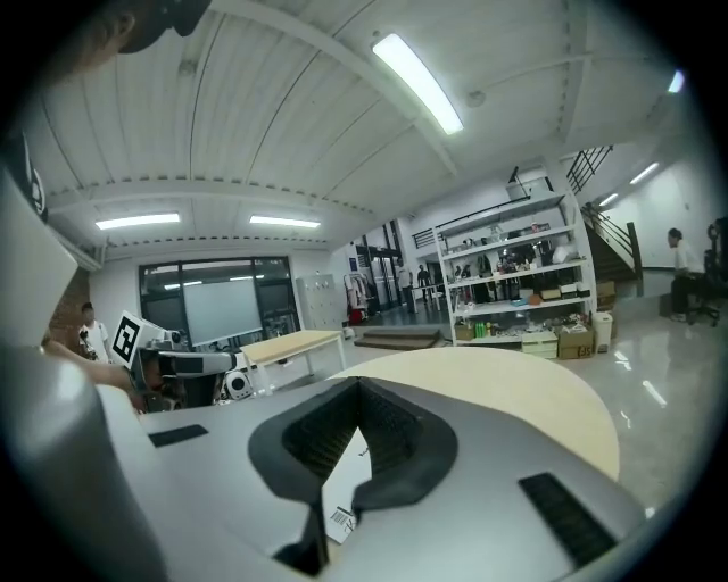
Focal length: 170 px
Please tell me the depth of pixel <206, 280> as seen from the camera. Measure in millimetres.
3147 mm
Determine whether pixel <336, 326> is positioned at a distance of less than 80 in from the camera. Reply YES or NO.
NO
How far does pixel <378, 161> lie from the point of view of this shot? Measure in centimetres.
205.5 cm
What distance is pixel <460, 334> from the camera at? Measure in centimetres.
226.7 cm
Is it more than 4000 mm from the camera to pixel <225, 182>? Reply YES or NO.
NO
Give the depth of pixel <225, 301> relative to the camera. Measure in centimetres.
340.7 cm
